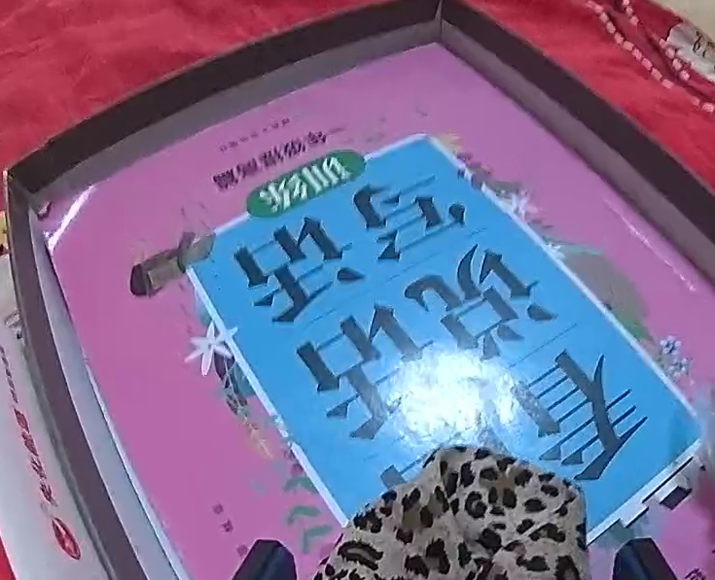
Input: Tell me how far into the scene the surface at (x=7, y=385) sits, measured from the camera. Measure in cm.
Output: 14.0 centimetres.
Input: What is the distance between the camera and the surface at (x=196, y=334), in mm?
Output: 204 millimetres.
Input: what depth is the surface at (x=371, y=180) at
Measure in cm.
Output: 24.0 centimetres.
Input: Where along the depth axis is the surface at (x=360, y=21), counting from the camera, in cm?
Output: 27.5 centimetres.
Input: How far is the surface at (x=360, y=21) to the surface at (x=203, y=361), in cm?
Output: 18.1 centimetres.
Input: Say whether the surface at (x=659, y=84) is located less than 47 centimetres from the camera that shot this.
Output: Yes.
